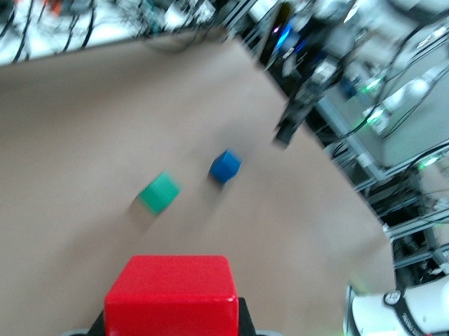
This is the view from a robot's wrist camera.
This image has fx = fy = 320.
How long is it, the green cube at column 158, row 194? Measure in millimetres. -> 72 mm
Would you mind estimating how wide the small solid blue cube at column 225, row 165 is? Measure in millimetres. -> 75 mm
Does the green cube at column 158, row 194 measure wider than 20 mm across? (yes/no) -> yes
Between the green cube at column 158, row 194 and the small solid blue cube at column 225, row 165, what's the distance? Measure in millimetres. -> 220 mm
Give me the depth of the red block. Measure in millimetres. -> 115 mm
